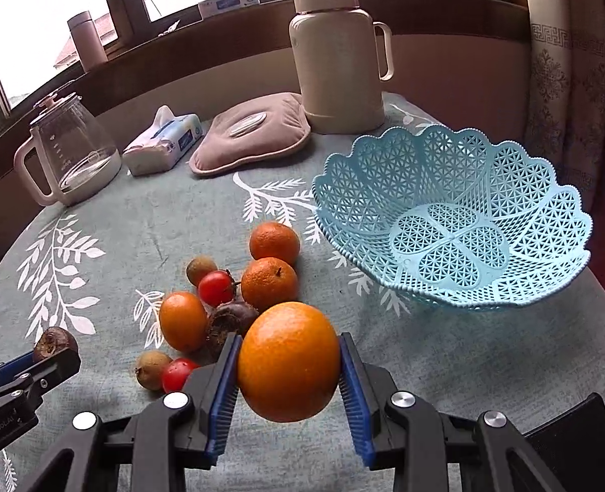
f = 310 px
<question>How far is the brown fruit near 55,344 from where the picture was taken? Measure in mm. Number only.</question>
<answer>158</answer>
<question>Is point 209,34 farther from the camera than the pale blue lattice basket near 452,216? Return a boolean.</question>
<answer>true</answer>
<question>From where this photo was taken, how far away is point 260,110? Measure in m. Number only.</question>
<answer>0.430</answer>
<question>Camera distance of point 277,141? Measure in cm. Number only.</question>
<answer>37.4</answer>
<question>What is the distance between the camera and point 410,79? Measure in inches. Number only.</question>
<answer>25.5</answer>
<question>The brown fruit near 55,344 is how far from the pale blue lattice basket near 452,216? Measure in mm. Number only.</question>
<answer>336</answer>
